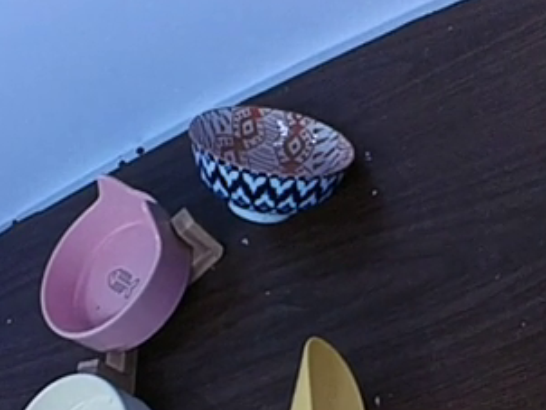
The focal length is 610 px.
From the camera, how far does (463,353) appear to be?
331mm

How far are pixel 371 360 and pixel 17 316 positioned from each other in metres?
0.380

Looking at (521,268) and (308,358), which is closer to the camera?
(308,358)

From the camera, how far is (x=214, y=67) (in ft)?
1.904

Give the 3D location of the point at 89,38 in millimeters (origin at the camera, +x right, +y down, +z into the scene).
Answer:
(-170, -156, 542)

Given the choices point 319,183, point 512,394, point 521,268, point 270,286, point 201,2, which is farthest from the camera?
point 201,2

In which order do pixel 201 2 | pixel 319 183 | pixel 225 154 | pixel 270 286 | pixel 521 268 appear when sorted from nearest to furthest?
1. pixel 521 268
2. pixel 319 183
3. pixel 270 286
4. pixel 225 154
5. pixel 201 2

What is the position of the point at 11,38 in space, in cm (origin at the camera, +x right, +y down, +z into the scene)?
(-24.5, -16.0, 53.1)

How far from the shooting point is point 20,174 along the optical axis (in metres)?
0.657

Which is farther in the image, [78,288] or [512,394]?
[78,288]

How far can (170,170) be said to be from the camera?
567mm

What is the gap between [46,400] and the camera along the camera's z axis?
0.408 metres

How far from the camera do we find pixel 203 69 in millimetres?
582

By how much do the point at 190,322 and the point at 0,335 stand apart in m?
0.248

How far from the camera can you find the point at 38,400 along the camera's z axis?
1.341 feet

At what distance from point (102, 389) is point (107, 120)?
306 mm

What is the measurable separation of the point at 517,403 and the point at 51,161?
536mm

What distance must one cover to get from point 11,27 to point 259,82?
0.800ft

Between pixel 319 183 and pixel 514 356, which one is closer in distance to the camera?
pixel 514 356

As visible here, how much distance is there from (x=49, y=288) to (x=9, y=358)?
4.88 inches

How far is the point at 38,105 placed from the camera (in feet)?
1.944

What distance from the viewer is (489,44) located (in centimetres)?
45.6

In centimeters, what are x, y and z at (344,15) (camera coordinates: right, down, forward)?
(6.5, -17.5, 54.6)
